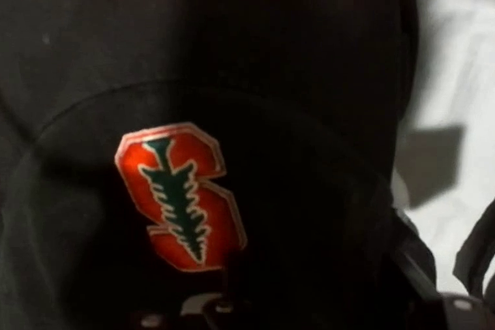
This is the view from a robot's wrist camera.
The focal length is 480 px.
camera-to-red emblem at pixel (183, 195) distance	140 mm.
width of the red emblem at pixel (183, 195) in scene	26 mm.
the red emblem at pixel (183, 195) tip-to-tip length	46 mm.
